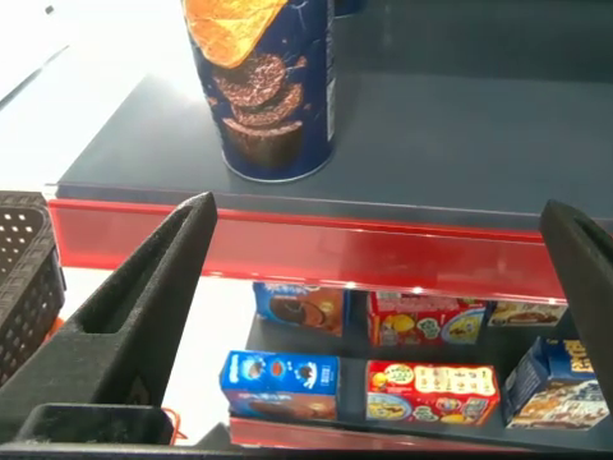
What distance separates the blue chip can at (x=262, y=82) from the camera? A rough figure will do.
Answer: 0.19 m
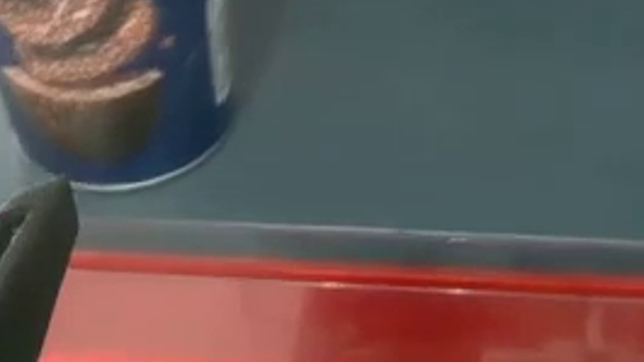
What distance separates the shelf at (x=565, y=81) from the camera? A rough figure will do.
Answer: 0.25 m
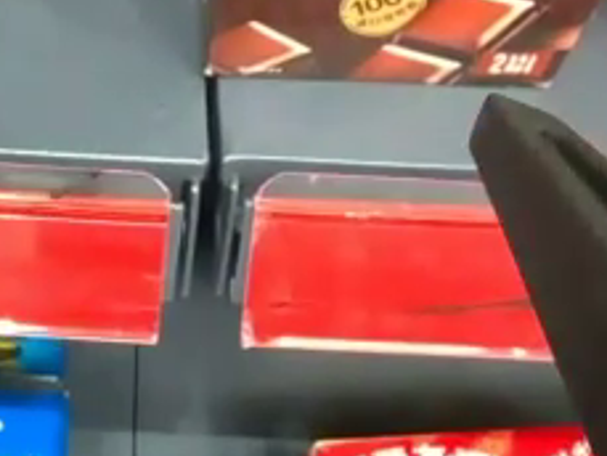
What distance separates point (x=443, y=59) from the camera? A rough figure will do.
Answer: 0.23 m
